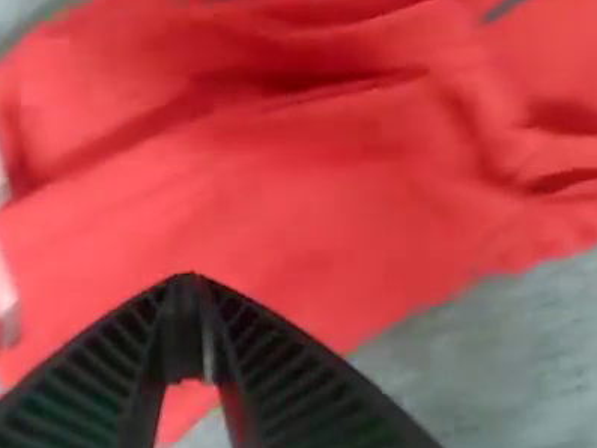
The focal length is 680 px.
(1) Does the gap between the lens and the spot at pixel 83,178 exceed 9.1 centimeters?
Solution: yes
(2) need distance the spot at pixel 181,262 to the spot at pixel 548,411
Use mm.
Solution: 117 millimeters
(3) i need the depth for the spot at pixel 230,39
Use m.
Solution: 0.169 meters
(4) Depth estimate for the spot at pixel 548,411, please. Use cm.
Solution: 21.2 centimeters
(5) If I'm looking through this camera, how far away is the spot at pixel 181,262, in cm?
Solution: 18.5 centimeters
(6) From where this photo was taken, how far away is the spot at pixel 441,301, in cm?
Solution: 20.0 centimeters
